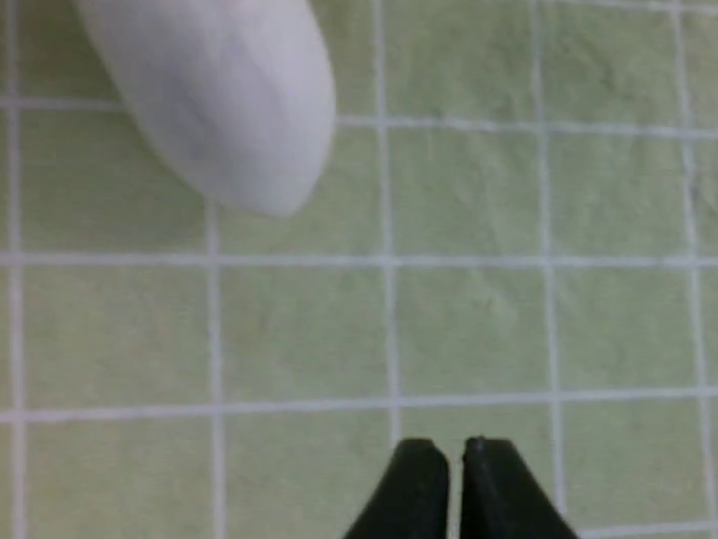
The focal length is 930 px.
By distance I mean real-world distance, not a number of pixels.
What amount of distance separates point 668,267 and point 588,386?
0.045 metres

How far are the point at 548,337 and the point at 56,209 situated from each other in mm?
139

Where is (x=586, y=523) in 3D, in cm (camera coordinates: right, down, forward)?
(6.6, 7.4, 26.6)

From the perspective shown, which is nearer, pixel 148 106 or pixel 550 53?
pixel 148 106

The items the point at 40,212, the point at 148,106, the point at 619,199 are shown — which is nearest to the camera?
the point at 148,106

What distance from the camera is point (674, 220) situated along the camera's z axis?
0.280 m

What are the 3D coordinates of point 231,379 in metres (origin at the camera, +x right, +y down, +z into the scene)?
(-0.034, 0.029, 0.251)

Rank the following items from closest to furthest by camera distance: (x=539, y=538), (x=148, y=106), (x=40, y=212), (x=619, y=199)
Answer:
(x=539, y=538) < (x=148, y=106) < (x=40, y=212) < (x=619, y=199)

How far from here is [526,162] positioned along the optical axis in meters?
0.272

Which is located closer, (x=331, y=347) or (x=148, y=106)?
(x=148, y=106)

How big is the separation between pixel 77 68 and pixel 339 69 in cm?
6.9

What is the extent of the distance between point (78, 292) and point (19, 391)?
2.8 centimetres

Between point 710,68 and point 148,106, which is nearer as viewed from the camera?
point 148,106

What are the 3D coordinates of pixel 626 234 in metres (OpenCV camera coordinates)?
(0.081, -0.011, 0.276)

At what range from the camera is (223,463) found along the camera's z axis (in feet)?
0.818

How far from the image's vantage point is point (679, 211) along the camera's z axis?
0.280 meters

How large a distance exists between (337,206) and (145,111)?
0.061 meters

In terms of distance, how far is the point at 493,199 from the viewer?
10.59 inches

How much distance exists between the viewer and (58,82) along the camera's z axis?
0.819ft

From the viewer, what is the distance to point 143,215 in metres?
0.251

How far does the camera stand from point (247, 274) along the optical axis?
0.254 m

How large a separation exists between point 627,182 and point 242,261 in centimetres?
11.8

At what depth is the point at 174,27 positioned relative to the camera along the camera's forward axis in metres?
0.209
